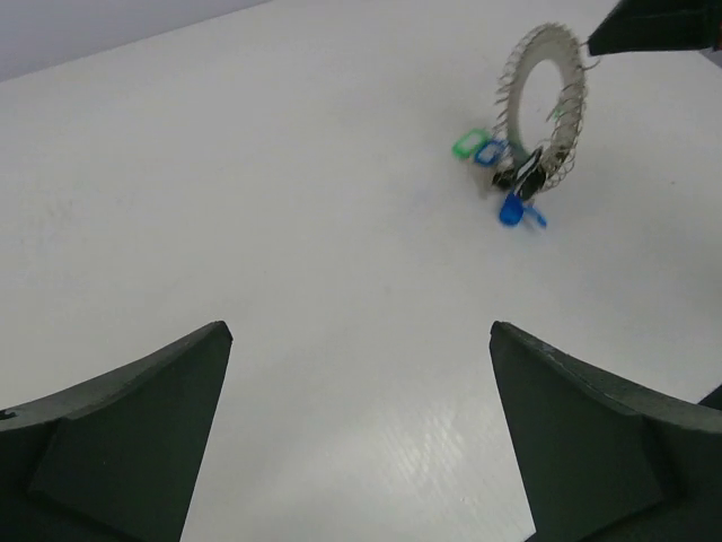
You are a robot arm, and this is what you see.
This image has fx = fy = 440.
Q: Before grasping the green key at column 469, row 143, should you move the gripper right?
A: Yes
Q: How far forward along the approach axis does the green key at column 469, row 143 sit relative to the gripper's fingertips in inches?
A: 14.1 inches
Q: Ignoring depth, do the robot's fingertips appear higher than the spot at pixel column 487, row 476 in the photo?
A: Yes
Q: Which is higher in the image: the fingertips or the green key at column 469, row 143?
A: The green key at column 469, row 143
